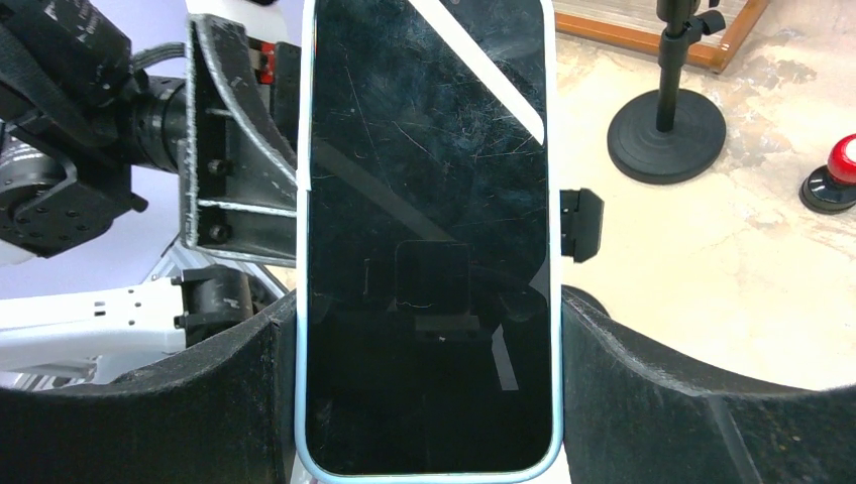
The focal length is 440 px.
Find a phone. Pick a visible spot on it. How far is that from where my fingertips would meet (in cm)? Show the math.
Where the fingertips would meet: pixel (431, 294), depth ≈ 15.0 cm
Phone: pixel (429, 370), depth ≈ 11.8 cm
Forward = object depth − fingertip depth = 11.8 − 15.0 = -3.2 cm
Right of the fingertips ≈ 0.0 cm
Down from the fingertips ≈ 1.7 cm
Total distance = √(forward² + right² + down²) = √((-3.2)² + 0.0² + 1.7²) = 3.6 cm
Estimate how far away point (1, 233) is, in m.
0.254
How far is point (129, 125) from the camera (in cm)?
24.0
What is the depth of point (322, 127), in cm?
12.3
